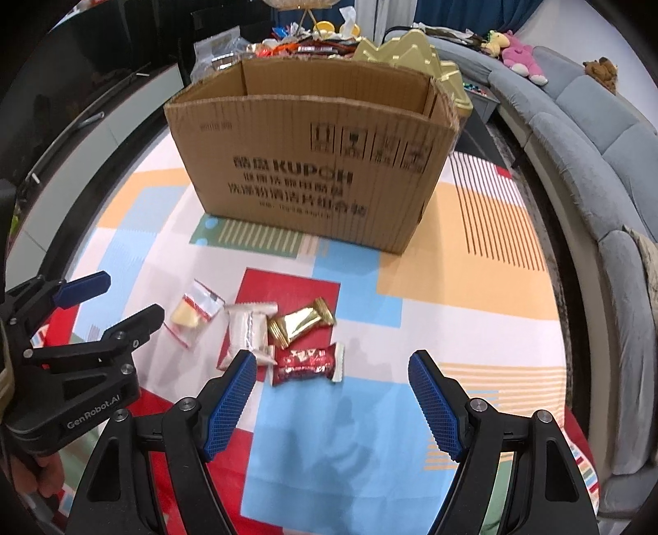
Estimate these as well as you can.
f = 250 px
Prompt: Give the 3D distance separating the gold packet at (302,321) and the white packet at (247,333).
[1] 10cm
[2] 7cm
[3] 5cm
[4] 15cm
Response: 3

Prompt: What's the distance to the white packet at (247,333) from the camera position?
[1] 41cm
[2] 88cm
[3] 19cm
Response: 3

Prompt: Could you estimate how far the cardboard box at (309,165) is from the camera?
[1] 8cm
[2] 78cm
[3] 37cm
[4] 18cm
Response: 4

Prompt: How far is the gold packet at (302,321) from where the picture was taken?
[1] 21cm
[2] 33cm
Response: 1

Prompt: Guess how far the red candy bar at (306,362) is from the lens.
[1] 35cm
[2] 6cm
[3] 19cm
[4] 10cm
Response: 3

